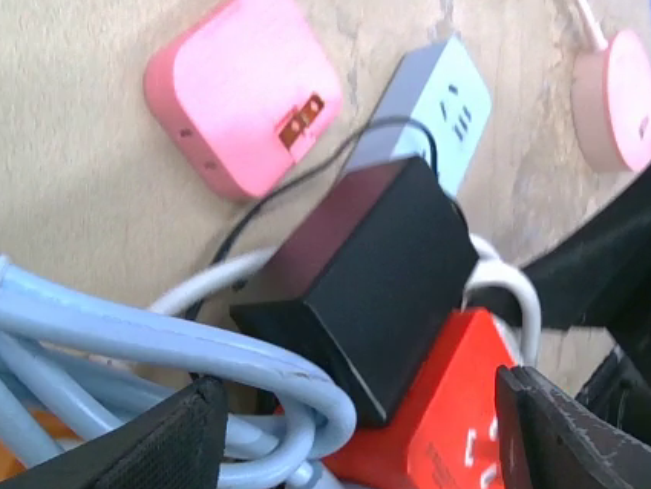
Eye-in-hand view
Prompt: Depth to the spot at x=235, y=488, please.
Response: Approx. 146 mm.

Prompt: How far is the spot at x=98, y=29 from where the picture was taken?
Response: Approx. 204 mm.

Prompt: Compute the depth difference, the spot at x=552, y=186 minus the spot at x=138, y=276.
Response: Approx. 208 mm.

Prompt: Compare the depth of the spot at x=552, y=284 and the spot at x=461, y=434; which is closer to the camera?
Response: The spot at x=461, y=434.

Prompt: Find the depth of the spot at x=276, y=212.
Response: Approx. 250 mm.

